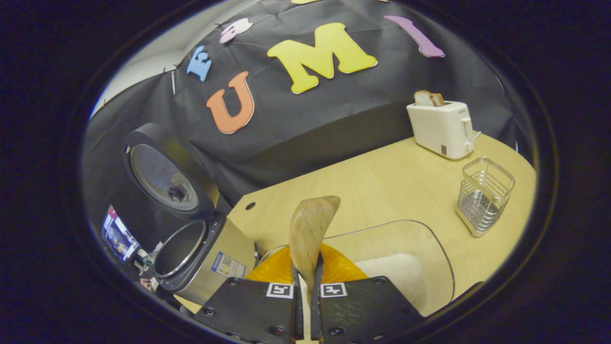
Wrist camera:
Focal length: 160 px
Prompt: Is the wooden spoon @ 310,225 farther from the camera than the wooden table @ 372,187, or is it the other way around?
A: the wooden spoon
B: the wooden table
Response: B

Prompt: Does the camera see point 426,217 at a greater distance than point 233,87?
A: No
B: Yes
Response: A

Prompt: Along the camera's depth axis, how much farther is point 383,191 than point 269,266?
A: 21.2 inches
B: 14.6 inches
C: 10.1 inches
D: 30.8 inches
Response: C

